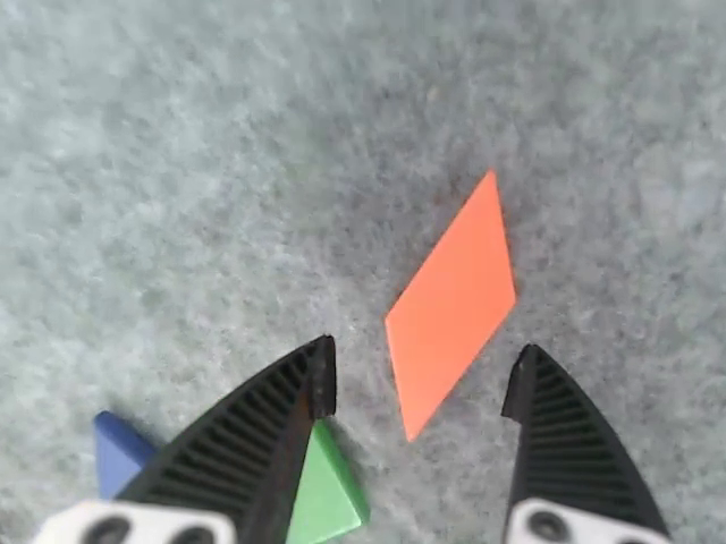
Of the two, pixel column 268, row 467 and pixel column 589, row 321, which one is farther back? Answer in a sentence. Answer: Of pixel column 268, row 467 and pixel column 589, row 321, the one with the larger depth is pixel column 589, row 321.
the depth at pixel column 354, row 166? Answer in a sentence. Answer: Pixel column 354, row 166 lies at roughly 13.8 cm from the camera.
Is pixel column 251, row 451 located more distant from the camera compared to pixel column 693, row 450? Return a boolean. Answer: False
